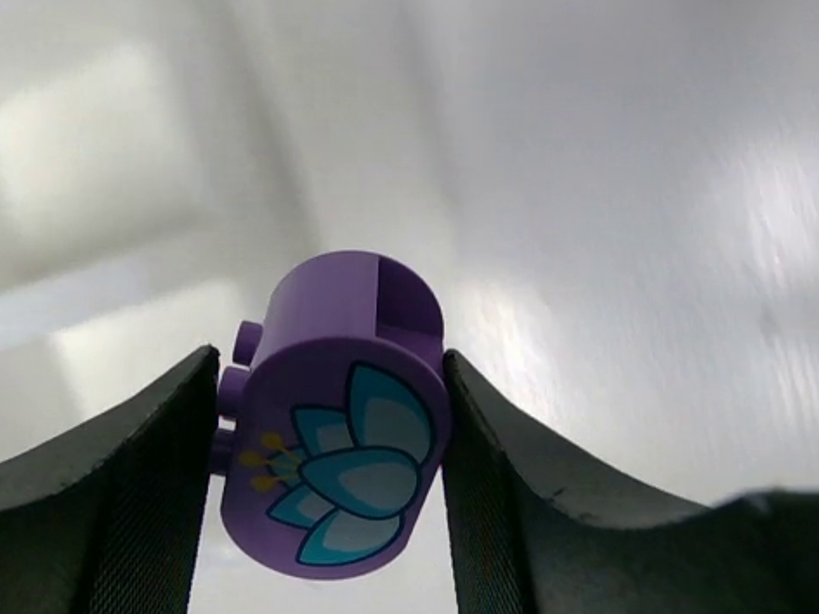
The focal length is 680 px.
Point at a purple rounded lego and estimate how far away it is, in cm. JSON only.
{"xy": [328, 458], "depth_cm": 12.8}
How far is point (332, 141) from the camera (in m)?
0.30
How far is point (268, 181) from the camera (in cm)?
29.9
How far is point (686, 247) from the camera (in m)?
0.27
